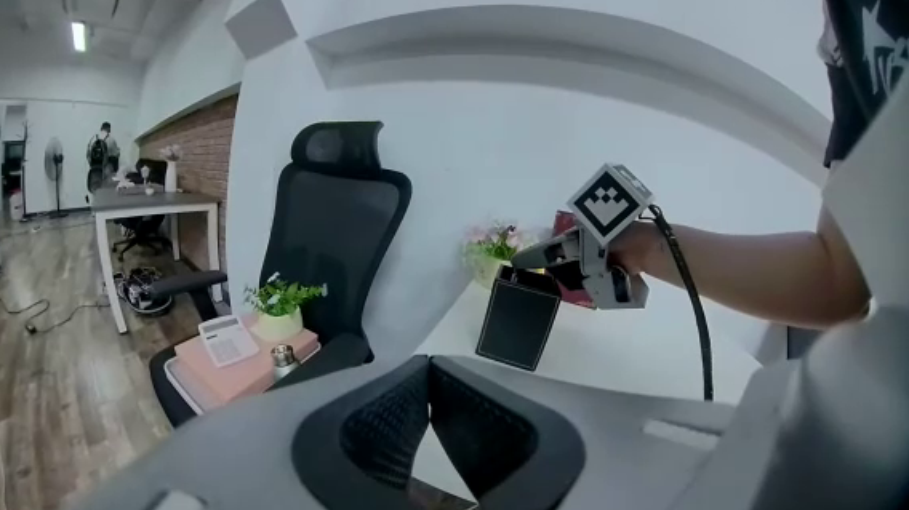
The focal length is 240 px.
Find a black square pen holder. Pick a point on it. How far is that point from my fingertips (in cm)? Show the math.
Where the fingertips would meet: at (444, 352), depth ≈ 11.0 cm
Black square pen holder: at (525, 298), depth ≈ 28.1 cm
Forward = object depth - fingertip depth = 28.1 - 11.0 = 17.1 cm
Right of the fingertips ≈ 11.2 cm
Down from the fingertips ≈ 1.7 cm
Total distance = √(forward² + right² + down²) = √(17.1² + 11.2² + 1.7²) = 20.5 cm
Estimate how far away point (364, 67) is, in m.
0.781
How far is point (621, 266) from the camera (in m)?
0.233
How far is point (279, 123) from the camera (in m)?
0.737
